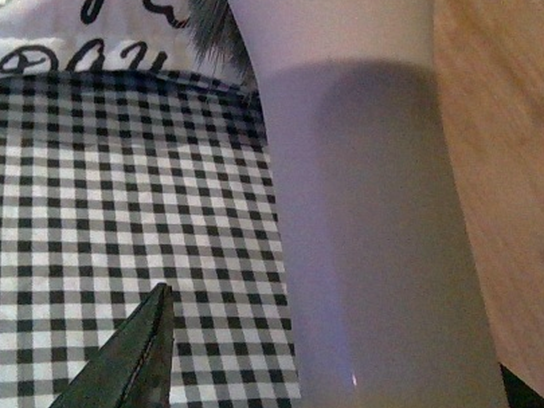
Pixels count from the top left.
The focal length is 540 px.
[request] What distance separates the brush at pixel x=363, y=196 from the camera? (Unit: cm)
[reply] Roughly 7.3 centimetres from the viewpoint.
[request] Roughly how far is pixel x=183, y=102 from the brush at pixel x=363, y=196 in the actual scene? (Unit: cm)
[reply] 47.6 centimetres or so.
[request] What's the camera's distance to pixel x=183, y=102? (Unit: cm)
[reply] About 52.7 centimetres.
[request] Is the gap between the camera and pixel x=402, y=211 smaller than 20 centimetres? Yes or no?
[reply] yes
